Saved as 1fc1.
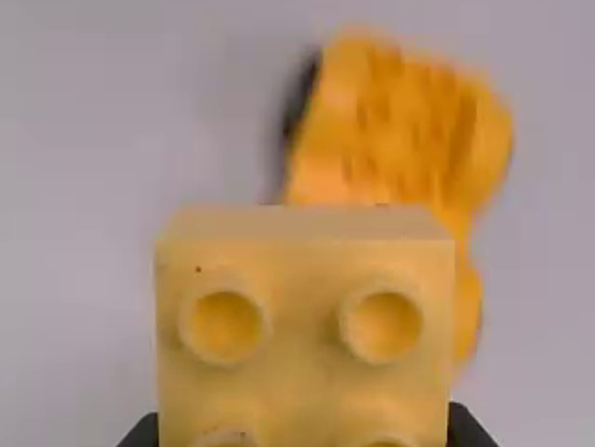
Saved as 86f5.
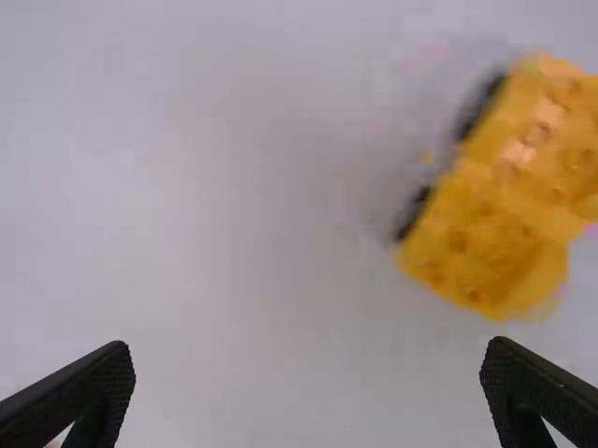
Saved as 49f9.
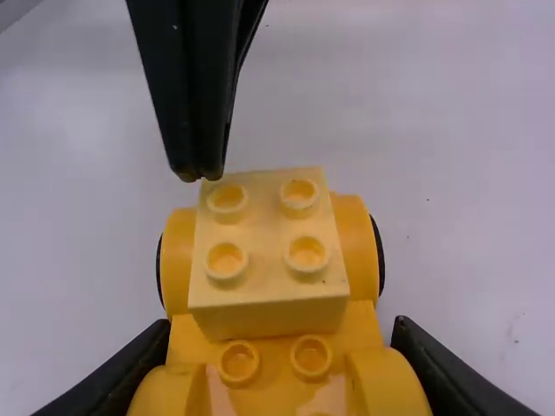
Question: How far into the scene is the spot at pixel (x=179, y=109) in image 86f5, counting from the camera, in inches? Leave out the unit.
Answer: 7.2

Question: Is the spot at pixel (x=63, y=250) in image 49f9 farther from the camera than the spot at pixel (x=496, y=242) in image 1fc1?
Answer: Nope.

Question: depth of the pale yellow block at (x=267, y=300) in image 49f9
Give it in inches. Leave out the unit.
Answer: 2.8

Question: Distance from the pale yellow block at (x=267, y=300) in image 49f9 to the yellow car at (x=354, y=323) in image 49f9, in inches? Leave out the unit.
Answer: 1.1

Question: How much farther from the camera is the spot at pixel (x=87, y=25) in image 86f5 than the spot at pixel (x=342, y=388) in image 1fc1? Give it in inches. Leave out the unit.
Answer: 4.1

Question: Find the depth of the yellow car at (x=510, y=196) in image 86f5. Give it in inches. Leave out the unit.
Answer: 5.3

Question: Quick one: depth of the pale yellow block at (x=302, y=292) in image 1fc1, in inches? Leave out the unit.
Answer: 3.1

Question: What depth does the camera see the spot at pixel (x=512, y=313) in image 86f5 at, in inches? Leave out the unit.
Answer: 5.7

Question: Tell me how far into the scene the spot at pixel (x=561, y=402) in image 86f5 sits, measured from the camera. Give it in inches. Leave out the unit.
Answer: 2.6

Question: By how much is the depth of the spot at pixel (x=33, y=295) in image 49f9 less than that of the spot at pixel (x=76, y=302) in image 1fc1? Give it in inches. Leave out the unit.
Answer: 2.8

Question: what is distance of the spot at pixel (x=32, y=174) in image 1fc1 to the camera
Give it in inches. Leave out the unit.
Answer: 7.7

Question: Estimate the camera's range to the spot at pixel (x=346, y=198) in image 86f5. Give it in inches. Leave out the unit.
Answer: 6.9

